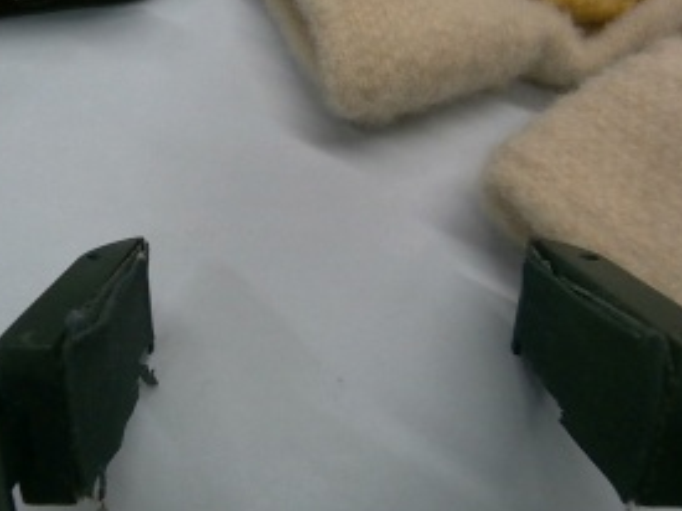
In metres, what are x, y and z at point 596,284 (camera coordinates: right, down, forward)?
(0.034, 0.004, 0.076)

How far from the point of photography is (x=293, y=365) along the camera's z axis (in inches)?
4.05

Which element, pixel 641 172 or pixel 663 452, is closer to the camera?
pixel 663 452

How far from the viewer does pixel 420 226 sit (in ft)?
0.391

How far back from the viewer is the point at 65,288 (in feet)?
0.238

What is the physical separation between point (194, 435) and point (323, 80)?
79 millimetres

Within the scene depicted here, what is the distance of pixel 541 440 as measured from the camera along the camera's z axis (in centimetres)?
10.1

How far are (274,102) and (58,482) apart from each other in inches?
3.83

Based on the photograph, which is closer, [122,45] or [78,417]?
[78,417]

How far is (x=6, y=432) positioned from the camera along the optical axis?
2.39 inches

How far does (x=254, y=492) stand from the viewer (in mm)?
93

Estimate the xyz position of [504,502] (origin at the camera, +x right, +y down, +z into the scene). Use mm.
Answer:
(28, 42, 95)

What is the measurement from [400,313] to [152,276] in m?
0.052

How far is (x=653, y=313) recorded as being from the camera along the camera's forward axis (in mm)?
69

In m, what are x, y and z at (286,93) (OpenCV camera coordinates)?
(-0.014, -0.041, 0.135)

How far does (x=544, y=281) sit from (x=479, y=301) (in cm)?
2.9

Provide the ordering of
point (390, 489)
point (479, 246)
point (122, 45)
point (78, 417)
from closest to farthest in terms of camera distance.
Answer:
1. point (78, 417)
2. point (390, 489)
3. point (479, 246)
4. point (122, 45)

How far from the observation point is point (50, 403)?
0.201ft

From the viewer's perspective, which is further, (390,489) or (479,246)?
(479,246)

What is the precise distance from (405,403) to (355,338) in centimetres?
1.5

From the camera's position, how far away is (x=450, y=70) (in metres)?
0.119

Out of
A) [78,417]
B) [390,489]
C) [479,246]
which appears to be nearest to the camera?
[78,417]

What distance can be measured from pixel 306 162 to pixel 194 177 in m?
0.026
